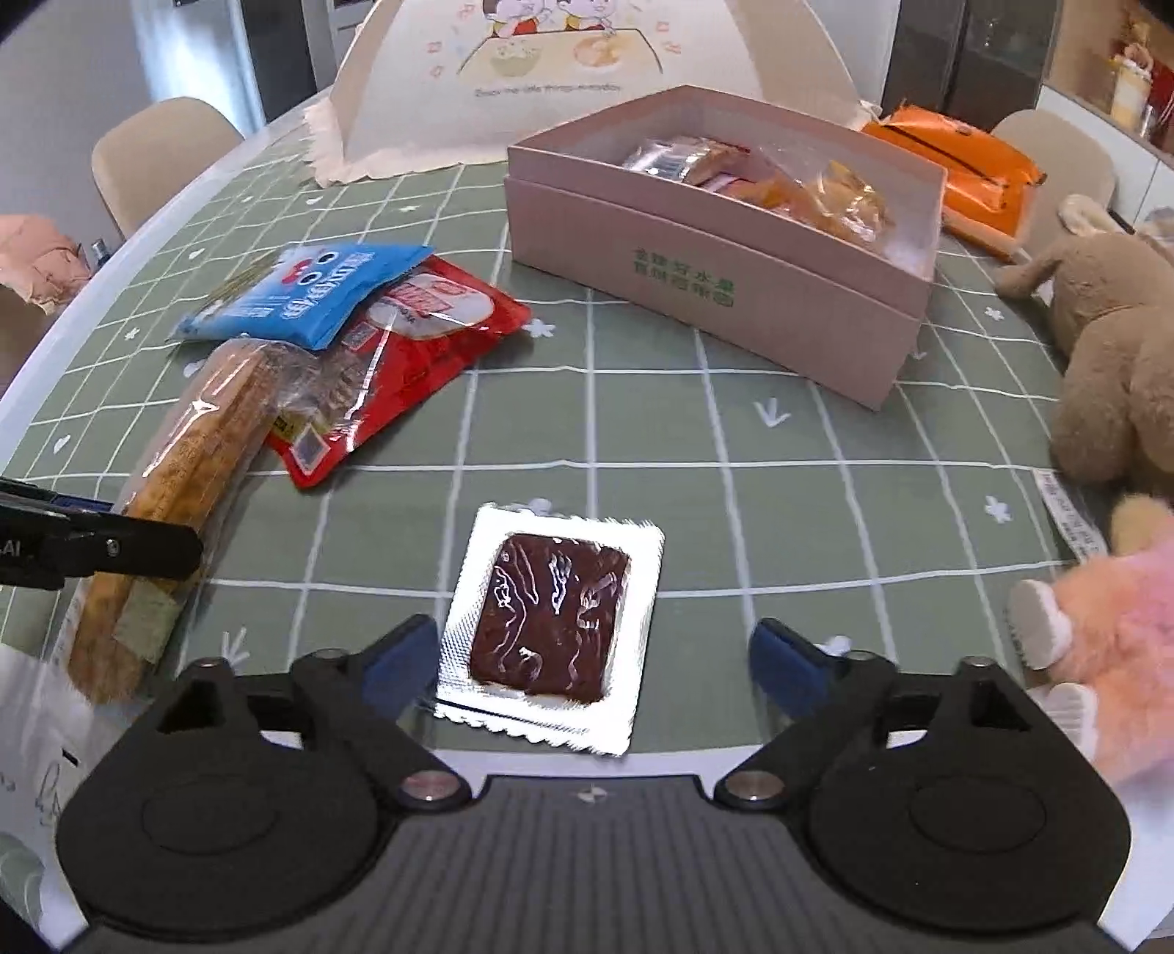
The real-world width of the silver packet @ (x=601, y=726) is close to 0.061 m.
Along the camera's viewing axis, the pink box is 0.200 m out.
